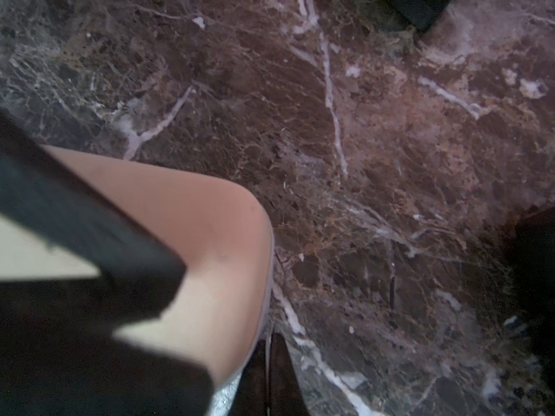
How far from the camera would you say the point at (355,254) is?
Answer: Estimated at 13.8 cm.
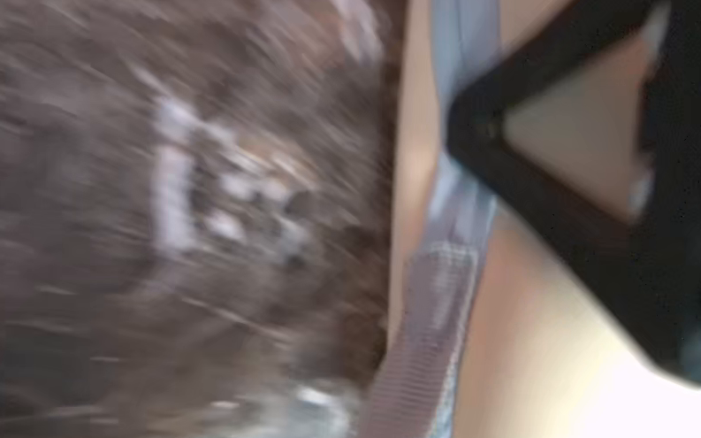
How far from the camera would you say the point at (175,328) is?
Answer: Estimated at 15.1 cm.
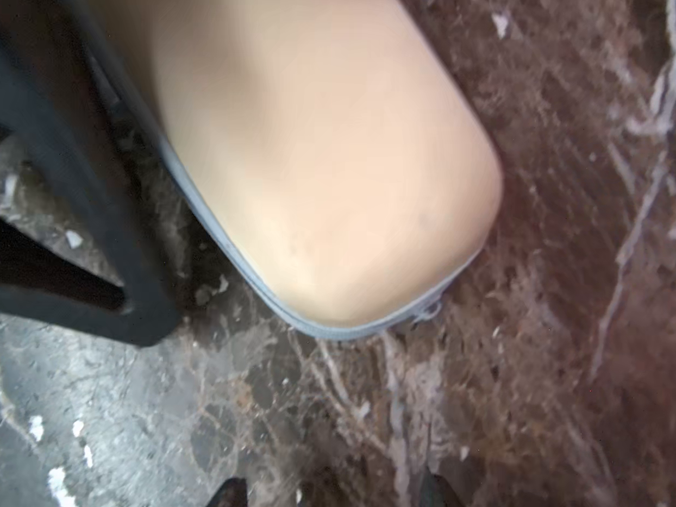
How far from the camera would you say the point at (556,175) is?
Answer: Estimated at 14.4 cm.
